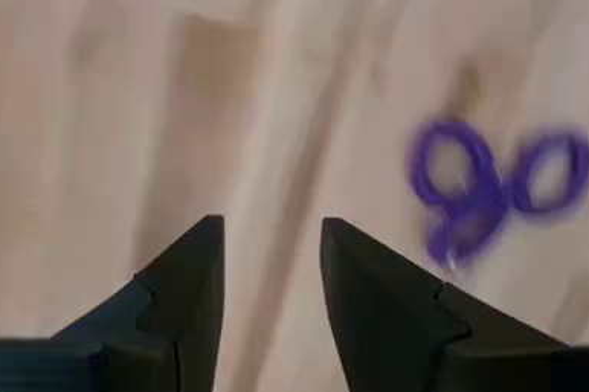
- Please say whether the keychains at (493, 183) lies to the right of the robot's hand.
a: Yes b: No
- a
- Tell me the along-axis distance from the gripper's tips to the keychains at (493, 183).
a: 27.4 cm b: 8.4 cm c: 15.2 cm
- c
